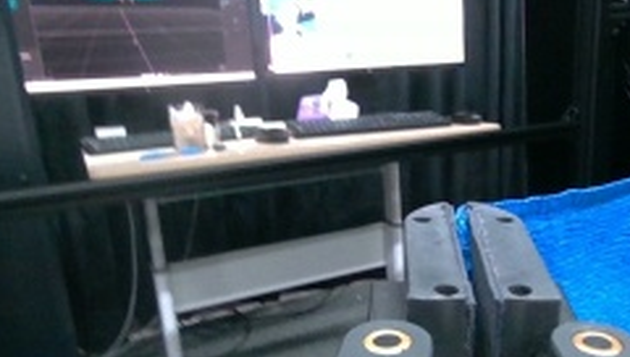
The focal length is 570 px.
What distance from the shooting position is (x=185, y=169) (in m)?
1.143

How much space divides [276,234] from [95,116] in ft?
2.357

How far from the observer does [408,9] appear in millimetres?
1726

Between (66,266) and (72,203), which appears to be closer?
(72,203)

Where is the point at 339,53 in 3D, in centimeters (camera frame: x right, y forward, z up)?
(8.0, 171.7, 36.4)

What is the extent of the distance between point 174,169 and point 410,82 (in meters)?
1.355

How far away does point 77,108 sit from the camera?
1.850 m

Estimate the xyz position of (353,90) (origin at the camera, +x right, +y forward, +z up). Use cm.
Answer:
(14.6, 211.8, 31.9)

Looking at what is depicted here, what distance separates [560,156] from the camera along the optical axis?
4.975ft

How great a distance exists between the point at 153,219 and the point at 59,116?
513 mm

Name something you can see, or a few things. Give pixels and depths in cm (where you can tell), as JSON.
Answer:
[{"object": "keyboard", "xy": [384, 124], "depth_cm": 151.3}, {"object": "desk", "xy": [279, 148]}]

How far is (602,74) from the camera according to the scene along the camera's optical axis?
1.386m

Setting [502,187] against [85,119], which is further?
[502,187]

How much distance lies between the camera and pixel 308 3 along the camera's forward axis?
1.678 m

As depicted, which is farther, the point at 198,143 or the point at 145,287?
the point at 145,287

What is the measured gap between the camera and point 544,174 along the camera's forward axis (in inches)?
62.14

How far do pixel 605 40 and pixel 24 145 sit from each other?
1.392 metres

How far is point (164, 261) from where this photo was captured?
63.35 inches
